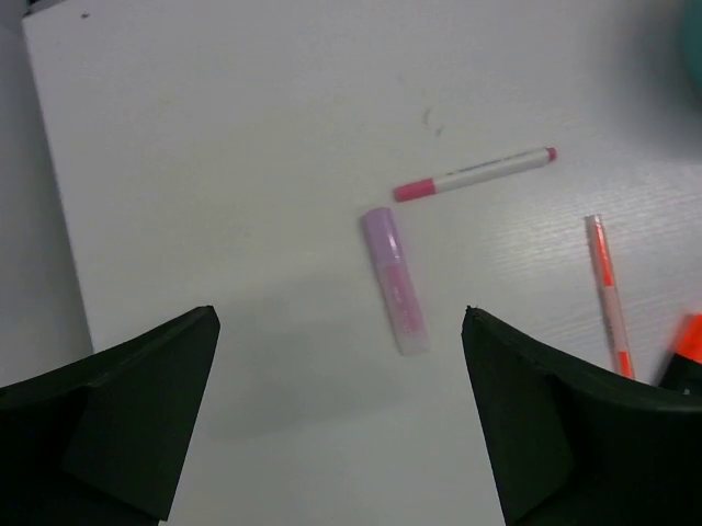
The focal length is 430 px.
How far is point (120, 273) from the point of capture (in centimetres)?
39.4

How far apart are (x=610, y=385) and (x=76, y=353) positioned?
53.3cm

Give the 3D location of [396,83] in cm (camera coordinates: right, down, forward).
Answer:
(3.4, -14.6, 34.8)

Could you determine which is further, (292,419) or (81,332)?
(81,332)

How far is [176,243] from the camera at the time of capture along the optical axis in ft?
1.258

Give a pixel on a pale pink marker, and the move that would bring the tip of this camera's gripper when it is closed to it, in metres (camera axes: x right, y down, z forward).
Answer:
(394, 279), offset (0.038, -0.005, 0.192)

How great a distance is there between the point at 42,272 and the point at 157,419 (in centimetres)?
45.6

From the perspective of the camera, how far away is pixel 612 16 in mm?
317

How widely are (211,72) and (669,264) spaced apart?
40.1 centimetres

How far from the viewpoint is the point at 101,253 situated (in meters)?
0.398

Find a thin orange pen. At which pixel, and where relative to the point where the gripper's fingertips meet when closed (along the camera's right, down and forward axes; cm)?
[607, 294], offset (19.3, 0.4, 16.6)

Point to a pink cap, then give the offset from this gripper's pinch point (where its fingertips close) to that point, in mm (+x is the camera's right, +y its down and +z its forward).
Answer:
[416,191], offset (55, -75, 191)

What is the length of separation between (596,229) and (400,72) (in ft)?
0.639

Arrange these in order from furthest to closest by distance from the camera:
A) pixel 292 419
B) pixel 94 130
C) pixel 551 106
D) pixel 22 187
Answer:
pixel 22 187 > pixel 94 130 > pixel 292 419 > pixel 551 106

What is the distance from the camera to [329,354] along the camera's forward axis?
35.6 centimetres

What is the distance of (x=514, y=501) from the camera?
101 millimetres

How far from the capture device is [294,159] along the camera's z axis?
0.364 metres

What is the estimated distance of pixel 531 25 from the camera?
328 mm

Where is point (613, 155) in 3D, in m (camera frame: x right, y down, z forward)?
(0.192, -0.080, 0.316)

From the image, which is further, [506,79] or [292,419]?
[292,419]
